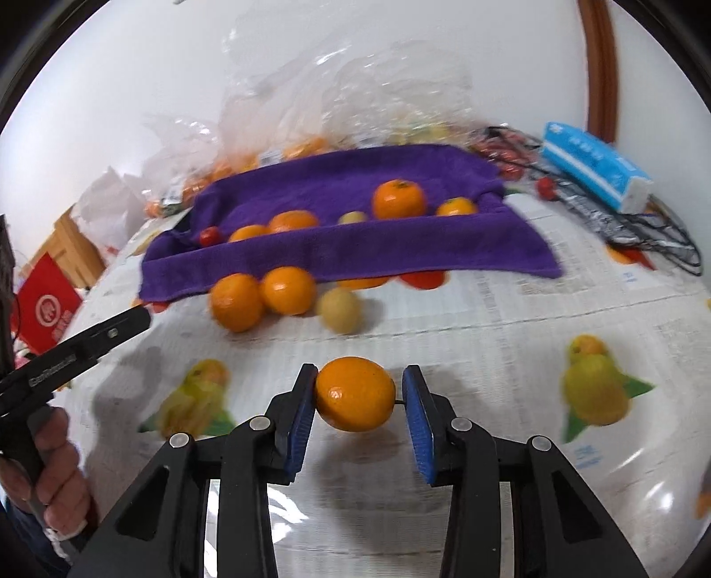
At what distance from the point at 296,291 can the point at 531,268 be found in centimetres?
16.8

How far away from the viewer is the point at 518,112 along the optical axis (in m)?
0.378

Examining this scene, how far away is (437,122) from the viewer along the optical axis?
0.277 meters

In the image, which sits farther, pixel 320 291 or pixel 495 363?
pixel 320 291

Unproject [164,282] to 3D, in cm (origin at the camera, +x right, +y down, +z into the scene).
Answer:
(-18.1, -1.9, 20.5)

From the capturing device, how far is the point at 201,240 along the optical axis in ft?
0.824

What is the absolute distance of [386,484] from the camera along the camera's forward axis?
9.8 centimetres

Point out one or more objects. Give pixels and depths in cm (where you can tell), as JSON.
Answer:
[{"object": "orange", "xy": [355, 392], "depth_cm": 9.8}, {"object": "red tomato", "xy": [209, 235], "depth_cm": 24.9}, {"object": "pale yellow fruit", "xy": [340, 310], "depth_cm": 15.3}, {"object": "purple towel", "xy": [355, 254], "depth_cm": 18.7}, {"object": "blue tissue pack", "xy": [595, 166]}, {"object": "red box", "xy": [45, 306]}]

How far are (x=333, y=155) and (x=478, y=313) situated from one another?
279 millimetres

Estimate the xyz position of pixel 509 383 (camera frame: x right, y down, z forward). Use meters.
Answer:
(0.078, 0.042, 0.124)

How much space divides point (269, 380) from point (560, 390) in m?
0.164

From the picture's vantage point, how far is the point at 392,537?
0.263 feet

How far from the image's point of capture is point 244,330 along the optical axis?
17.3 cm

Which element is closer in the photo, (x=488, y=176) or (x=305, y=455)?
(x=305, y=455)

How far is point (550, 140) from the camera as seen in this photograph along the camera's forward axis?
259mm

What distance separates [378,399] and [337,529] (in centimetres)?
6.2

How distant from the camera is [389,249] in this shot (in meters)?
0.183

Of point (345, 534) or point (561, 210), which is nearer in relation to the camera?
point (345, 534)
